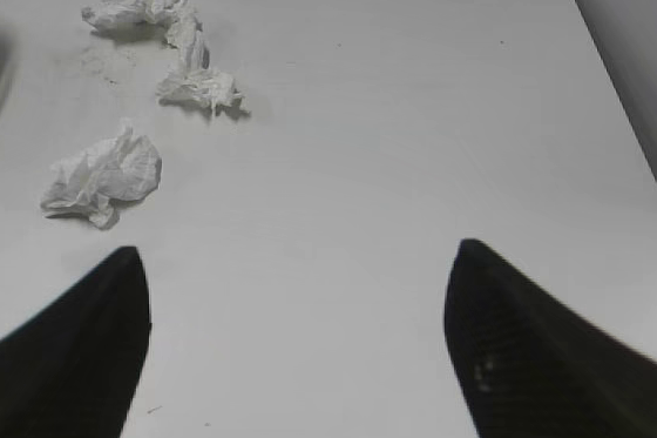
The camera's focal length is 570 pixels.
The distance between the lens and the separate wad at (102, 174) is 35.0 cm.
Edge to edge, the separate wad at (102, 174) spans 4.4 cm.
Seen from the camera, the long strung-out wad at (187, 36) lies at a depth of 45.1 cm.
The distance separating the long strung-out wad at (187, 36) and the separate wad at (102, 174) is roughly 14.9 cm.
